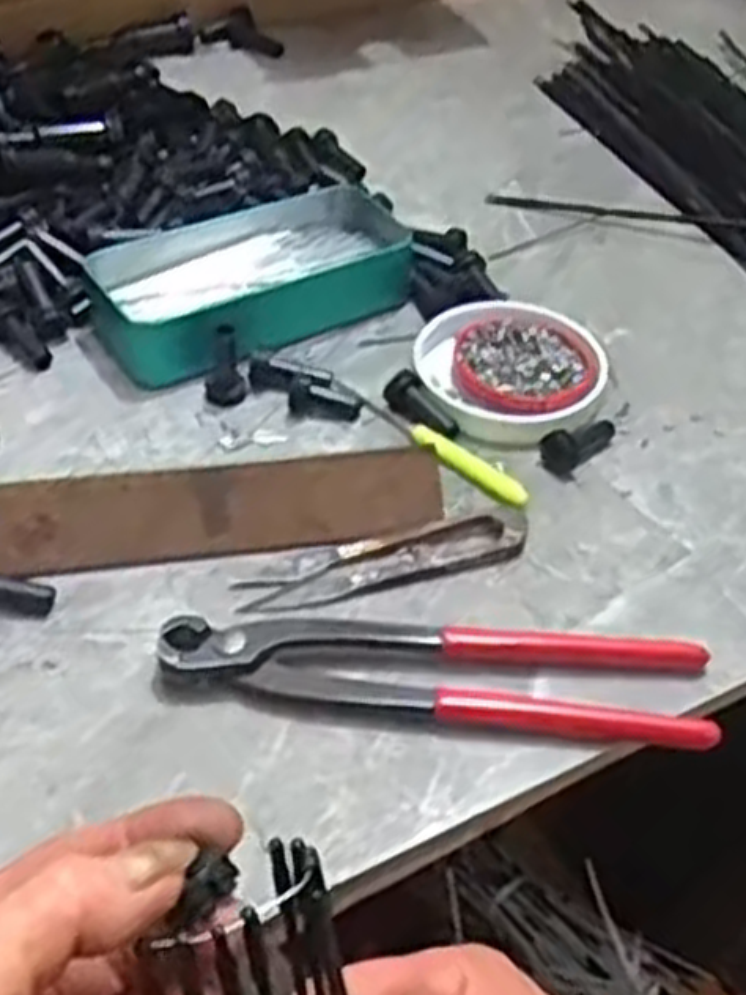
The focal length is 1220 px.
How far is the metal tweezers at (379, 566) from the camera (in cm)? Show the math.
Edge pixels: (236, 606), (528, 537)
Physical span across the view ≈ 11.8 cm
Span in pixels = √((528 − 236)² + (606 − 537)²) = 300 px
Depth = focal length × physical span ÷ span in pixels = 1220 × 11.8 ÷ 300 = 48.0 cm
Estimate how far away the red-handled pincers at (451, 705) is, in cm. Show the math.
Edge pixels: (158, 642), (702, 674)
Physical span across the view ≈ 19.6 cm
Span in pixels = √((702 − 158)² + (674 − 642)²) = 545 px
Depth = focal length × physical span ÷ span in pixels = 1220 × 19.6 ÷ 545 = 43.9 cm
